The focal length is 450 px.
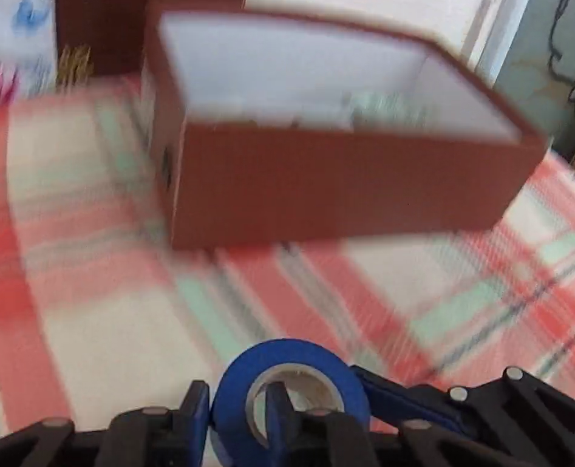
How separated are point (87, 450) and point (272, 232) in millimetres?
202

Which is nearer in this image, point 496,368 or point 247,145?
point 247,145

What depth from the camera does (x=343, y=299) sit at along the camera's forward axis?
0.896ft

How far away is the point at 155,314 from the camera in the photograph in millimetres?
231

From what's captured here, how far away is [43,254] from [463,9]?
722mm

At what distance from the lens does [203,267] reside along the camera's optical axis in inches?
10.40

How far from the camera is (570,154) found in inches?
51.70

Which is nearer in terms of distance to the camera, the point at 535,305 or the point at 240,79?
the point at 535,305

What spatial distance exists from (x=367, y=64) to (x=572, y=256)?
272 mm

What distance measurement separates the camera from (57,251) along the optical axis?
0.243 meters

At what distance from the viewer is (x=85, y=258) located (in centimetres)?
24.5

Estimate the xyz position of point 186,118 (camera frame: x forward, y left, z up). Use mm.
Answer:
(197, 44, 52)

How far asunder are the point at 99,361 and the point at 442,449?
6.75 inches

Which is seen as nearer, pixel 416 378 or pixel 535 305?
pixel 416 378

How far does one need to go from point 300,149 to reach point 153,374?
13.3 centimetres

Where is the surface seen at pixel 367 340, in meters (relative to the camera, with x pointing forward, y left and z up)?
(0.253, -0.047, -0.061)

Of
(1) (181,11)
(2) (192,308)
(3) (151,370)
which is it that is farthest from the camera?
(1) (181,11)

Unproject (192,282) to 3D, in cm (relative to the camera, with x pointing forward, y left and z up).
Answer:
(25.5, 5.4, -2.7)

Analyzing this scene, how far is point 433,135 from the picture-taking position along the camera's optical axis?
25.0 cm

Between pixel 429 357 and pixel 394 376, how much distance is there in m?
0.030

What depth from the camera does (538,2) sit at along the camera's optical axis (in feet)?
2.325

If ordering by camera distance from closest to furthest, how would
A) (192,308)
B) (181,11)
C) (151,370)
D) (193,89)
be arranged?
(151,370) → (192,308) → (181,11) → (193,89)

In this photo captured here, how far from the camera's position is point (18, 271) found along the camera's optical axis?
0.224 m
